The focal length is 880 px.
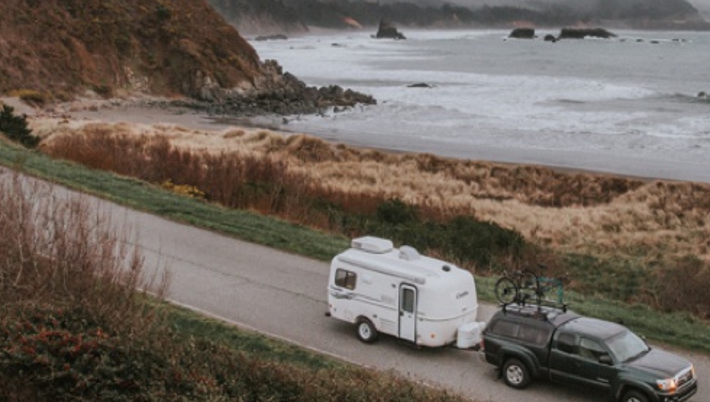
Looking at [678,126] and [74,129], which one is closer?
[74,129]

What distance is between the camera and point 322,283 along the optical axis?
17311 millimetres

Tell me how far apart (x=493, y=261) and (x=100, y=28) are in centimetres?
6557

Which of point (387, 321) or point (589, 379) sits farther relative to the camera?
point (387, 321)

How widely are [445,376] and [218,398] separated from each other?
18.8ft

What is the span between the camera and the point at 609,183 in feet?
109

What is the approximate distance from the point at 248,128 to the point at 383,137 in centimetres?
1043

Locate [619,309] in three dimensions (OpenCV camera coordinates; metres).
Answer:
(4.94, 2.04, 16.11)

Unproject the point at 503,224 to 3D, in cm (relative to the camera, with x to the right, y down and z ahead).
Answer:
(433, 68, 2542)

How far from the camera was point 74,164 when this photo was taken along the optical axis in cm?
2838

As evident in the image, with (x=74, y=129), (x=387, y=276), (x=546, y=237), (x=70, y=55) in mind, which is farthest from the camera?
(x=70, y=55)

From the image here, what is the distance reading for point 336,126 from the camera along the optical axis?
5827cm

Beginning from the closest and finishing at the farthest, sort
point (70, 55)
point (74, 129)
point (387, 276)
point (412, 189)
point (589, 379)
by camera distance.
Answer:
point (589, 379) → point (387, 276) → point (412, 189) → point (74, 129) → point (70, 55)

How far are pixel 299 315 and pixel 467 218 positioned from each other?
8538 millimetres

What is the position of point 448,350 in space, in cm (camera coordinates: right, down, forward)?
(150, 237, 1403)

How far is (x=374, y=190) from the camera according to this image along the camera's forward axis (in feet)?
102

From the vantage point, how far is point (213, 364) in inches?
350

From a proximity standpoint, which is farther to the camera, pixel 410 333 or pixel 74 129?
pixel 74 129

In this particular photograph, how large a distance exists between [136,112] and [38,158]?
39.8 metres

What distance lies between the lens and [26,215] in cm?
1238

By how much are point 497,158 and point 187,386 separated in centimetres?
3510

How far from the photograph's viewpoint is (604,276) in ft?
66.0

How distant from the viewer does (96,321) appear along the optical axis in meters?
9.38
